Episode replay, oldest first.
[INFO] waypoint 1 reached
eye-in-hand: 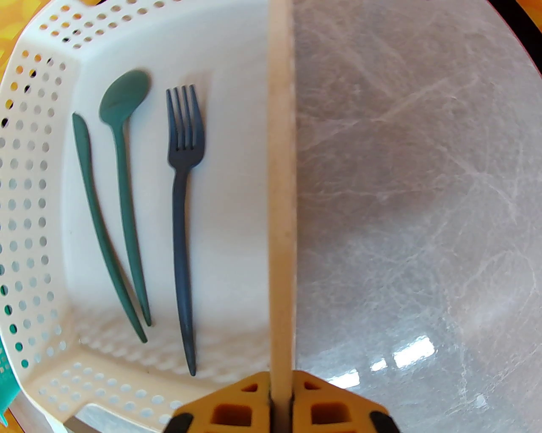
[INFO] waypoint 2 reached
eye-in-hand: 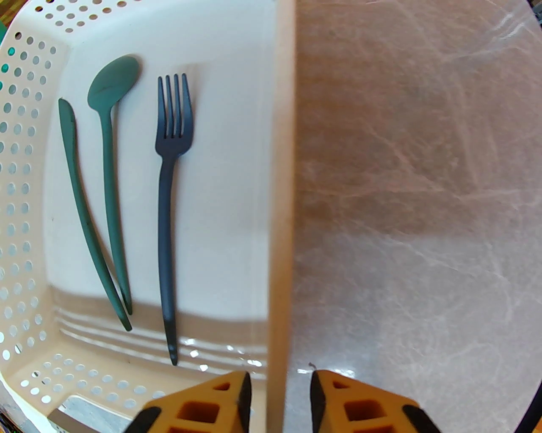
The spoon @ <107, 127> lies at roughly 0.146 m from the camera.
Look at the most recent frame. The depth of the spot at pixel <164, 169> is 0.149 m.
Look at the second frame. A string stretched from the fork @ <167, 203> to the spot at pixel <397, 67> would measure 0.157 m.
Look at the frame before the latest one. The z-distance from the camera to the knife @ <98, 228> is 0.170 m.
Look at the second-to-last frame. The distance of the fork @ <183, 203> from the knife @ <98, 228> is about 0.073 m.
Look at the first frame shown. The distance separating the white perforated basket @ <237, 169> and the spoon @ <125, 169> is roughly 0.078 m.
